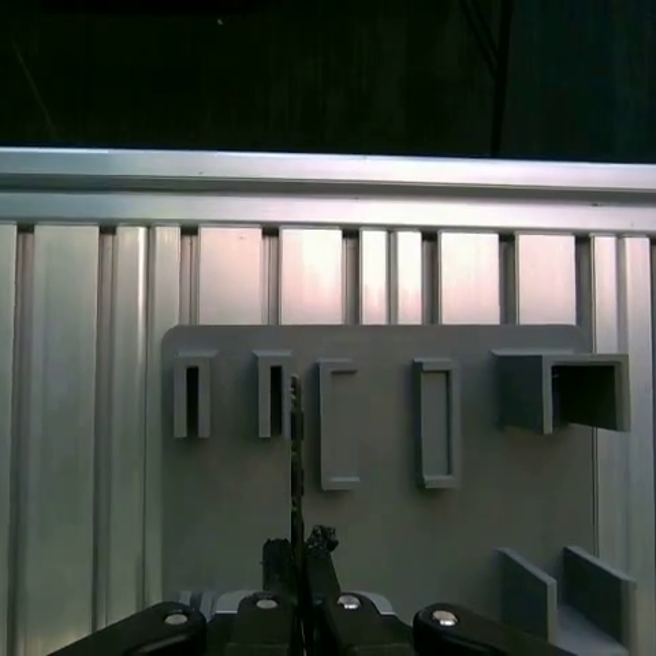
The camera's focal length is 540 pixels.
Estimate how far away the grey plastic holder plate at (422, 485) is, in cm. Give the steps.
Actual span ≈ 20.6 cm
Opposite edges: (164, 470), (592, 470)
Apparent span = 592 - 164 = 428 px
Distance from the camera = focal length * actual span / apparent span = 540 * 20.6 / 428 = 26.0 cm
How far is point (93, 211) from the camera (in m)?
0.26
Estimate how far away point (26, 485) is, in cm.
25.3
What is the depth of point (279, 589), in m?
0.14
